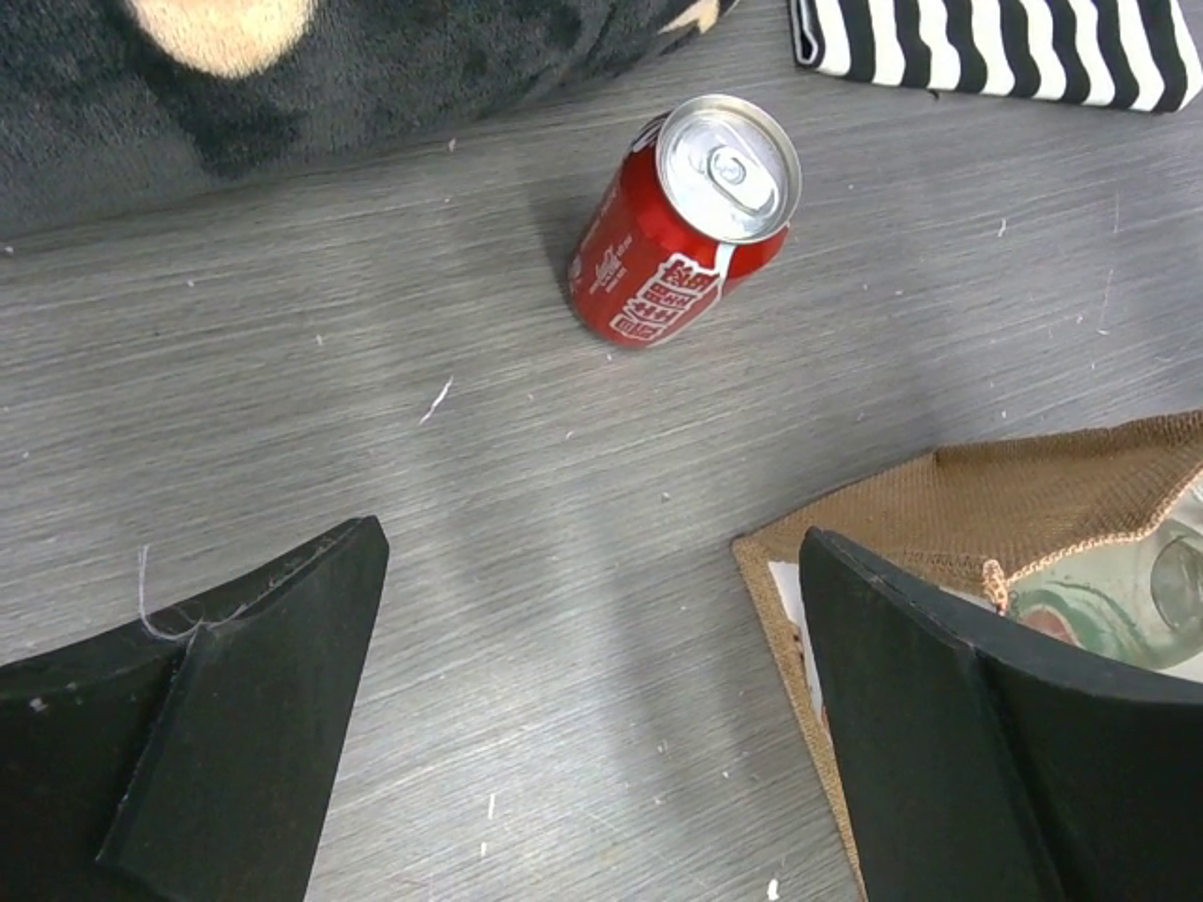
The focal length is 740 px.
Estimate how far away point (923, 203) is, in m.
0.415
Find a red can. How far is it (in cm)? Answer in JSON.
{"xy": [681, 222], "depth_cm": 24.4}
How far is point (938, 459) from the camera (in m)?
0.379
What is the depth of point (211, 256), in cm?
30.8
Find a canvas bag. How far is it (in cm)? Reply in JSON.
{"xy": [940, 508], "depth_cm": 31.1}
